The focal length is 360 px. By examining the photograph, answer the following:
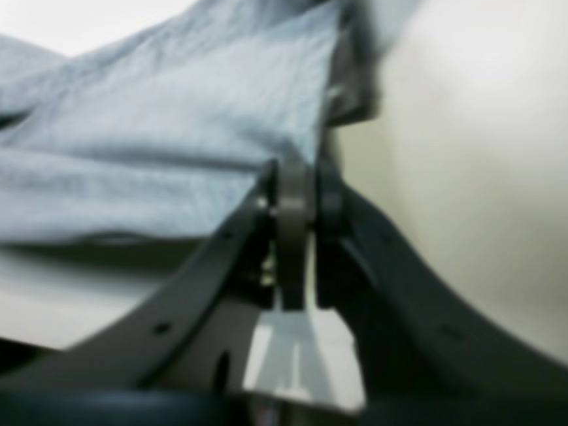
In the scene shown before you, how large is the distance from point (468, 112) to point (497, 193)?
0.048 meters

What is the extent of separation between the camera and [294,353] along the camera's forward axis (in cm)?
23.4

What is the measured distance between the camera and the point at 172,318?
0.202 ft

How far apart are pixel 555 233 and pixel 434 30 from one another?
0.130 metres

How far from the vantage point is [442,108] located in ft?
0.648

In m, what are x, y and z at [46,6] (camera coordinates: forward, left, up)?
(0.299, 0.194, 0.170)

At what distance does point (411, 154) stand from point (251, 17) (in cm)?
12.7

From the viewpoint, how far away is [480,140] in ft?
0.630

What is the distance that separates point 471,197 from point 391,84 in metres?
0.080

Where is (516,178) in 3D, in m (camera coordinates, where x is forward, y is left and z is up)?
(0.187, -0.126, 0.019)

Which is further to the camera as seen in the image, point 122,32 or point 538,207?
point 122,32

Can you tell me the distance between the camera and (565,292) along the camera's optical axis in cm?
18.1

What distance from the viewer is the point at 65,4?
29.1 cm

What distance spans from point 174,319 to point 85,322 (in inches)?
10.76

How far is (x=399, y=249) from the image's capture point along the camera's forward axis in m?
0.077

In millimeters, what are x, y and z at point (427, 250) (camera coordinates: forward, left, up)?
(204, -83, -22)

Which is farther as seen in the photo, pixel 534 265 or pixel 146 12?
pixel 146 12

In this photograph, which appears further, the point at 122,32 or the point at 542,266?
the point at 122,32

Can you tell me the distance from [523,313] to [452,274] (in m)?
0.041

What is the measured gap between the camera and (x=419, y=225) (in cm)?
20.5

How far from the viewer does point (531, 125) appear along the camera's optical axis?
18.3 cm
